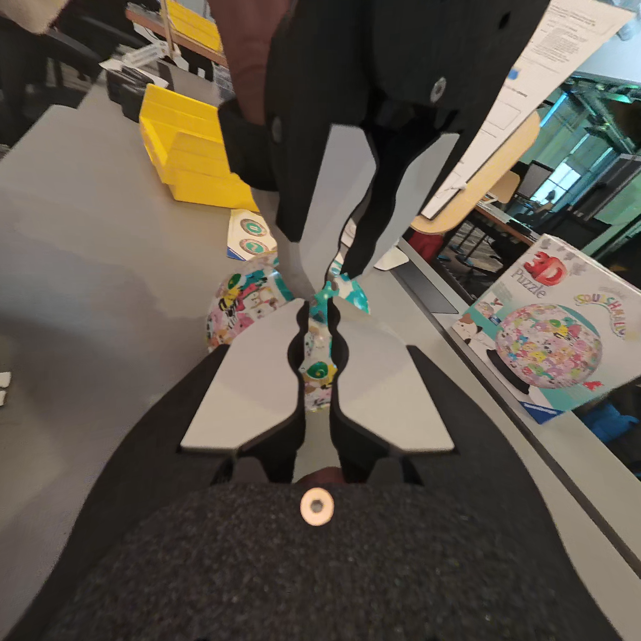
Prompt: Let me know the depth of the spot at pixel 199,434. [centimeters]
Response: About 6.5 cm.

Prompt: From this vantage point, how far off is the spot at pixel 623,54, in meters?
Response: About 3.468 m.

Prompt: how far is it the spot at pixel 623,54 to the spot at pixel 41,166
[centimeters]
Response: About 619.6 cm.

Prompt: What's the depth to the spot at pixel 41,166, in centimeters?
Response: About 35.0 cm.

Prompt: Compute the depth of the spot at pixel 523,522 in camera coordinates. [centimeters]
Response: About 5.1 cm.

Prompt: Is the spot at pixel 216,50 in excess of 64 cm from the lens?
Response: Yes.

